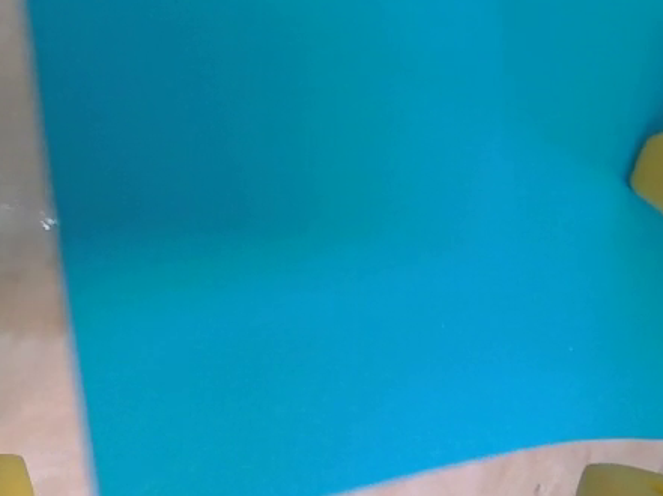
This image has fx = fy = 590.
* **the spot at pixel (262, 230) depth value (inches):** 6
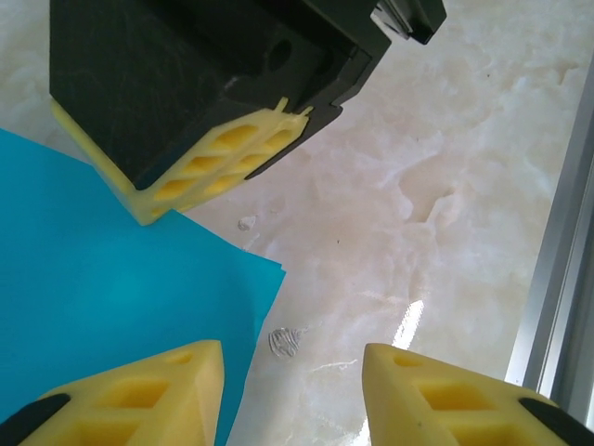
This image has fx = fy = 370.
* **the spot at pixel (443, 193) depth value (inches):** 8
